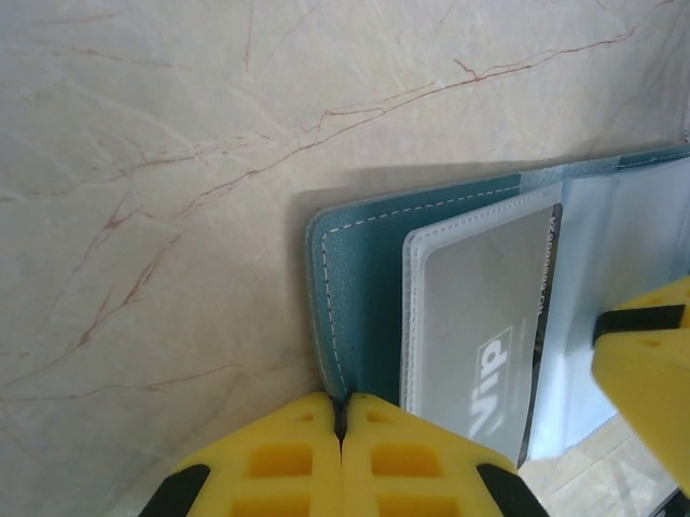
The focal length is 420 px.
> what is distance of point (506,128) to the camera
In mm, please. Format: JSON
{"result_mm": 99}
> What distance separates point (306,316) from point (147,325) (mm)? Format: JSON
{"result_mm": 30}
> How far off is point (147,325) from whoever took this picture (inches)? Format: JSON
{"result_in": 2.7}
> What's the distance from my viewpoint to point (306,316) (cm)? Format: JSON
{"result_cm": 8.5}
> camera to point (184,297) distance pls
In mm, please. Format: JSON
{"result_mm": 71}
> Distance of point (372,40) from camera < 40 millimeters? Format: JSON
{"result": false}
